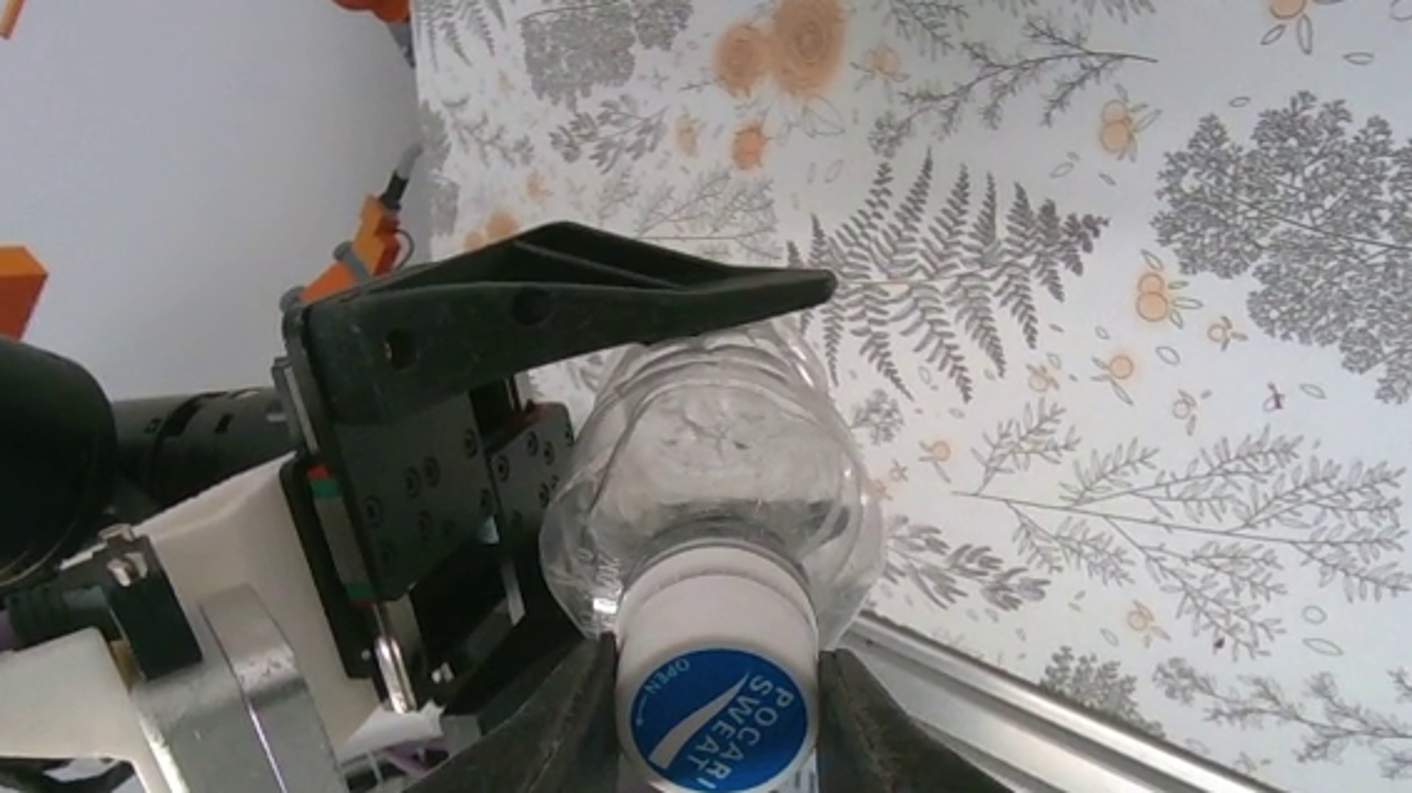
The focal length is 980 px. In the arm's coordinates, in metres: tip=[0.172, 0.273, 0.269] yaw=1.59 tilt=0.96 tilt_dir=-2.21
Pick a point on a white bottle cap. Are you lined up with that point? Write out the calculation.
White bottle cap: pixel (724, 721)
Going straight down, the gripper lands at: (1329, 418)
Offset right in the picture ≈ 0.014 m, ignoring height (the point only appears left of the landing spot because of the viewpoint)
Offset up in the picture ≈ 0.000 m
Picture right, in the arm's axes = (cos(yaw), sin(yaw)) = (cos(1.59), sin(1.59)) = (-0.019, 1.000)
Picture up, in the arm's axes = (-sin(yaw), cos(yaw)) = (-1.000, -0.019)
Move = offset right × picture right + offset up × picture up = 0.014 × (-0.019, 1.000) + 0.000 × (-1.000, -0.019) = (0.000, 0.014) m
Goal = tip + move = (0.172, 0.273) + (0.000, 0.014) = (0.172, 0.287) m
Distance to move = √(0.000² + 0.014²) = 0.014 m
Lined up (within 0.02 m)? 0.014 < 0.02, so yes
